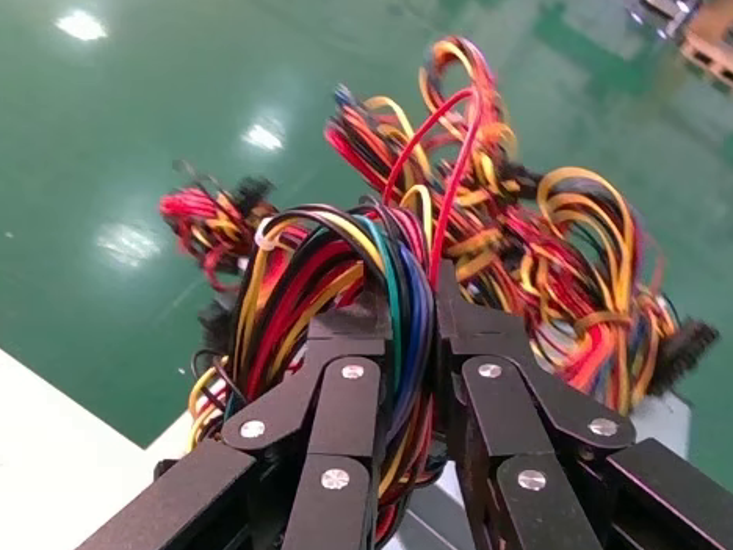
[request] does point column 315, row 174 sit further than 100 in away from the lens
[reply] Nope.
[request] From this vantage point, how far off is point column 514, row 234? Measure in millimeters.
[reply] 347 mm.
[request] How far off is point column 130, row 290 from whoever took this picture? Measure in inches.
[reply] 56.5 in.
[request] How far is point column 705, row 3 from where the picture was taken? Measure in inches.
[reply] 206.0 in.
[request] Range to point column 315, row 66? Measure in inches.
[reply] 94.5 in.
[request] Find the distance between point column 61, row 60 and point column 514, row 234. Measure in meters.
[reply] 1.863 m.
